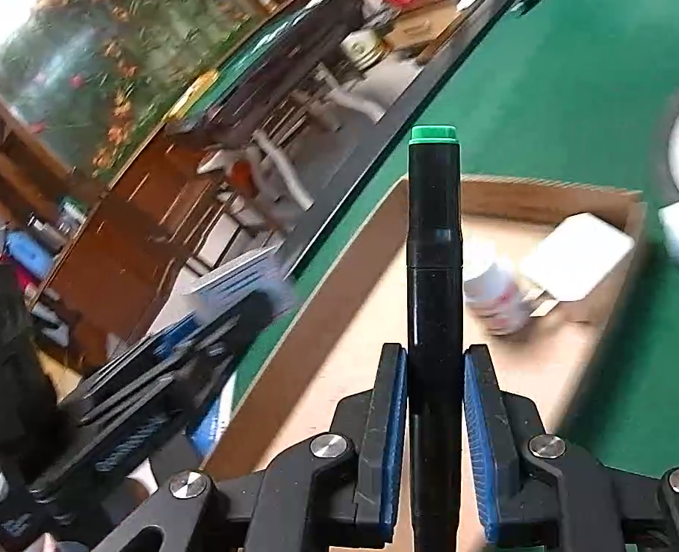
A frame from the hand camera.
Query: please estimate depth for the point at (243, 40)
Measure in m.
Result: Approx. 2.90 m
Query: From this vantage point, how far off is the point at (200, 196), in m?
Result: Approx. 1.99 m
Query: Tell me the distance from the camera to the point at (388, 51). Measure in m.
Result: Approx. 2.88 m
